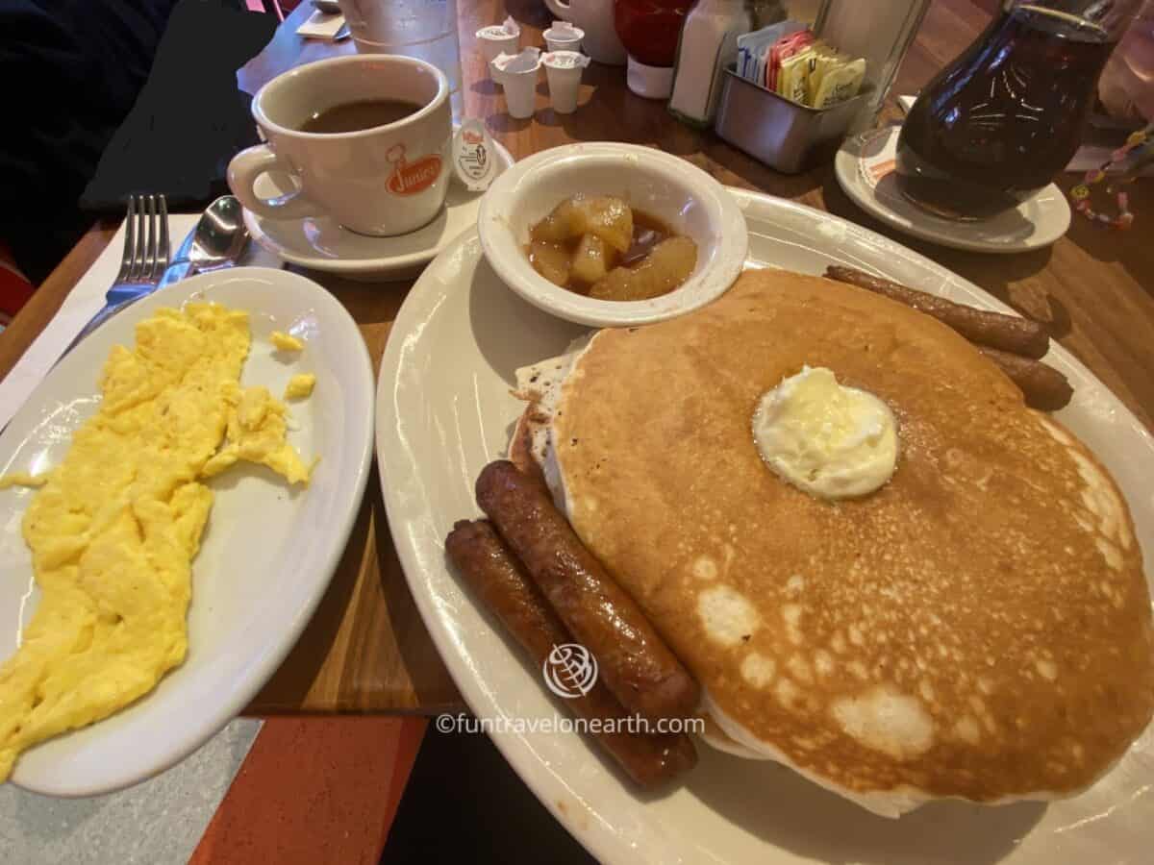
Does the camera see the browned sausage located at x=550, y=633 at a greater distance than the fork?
No.
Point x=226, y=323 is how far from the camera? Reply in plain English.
The camera sees point x=226, y=323 at a depth of 32.6 cm.
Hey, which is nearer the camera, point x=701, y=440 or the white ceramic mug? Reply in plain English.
Point x=701, y=440 and the white ceramic mug differ in depth, and the closer of them is point x=701, y=440.
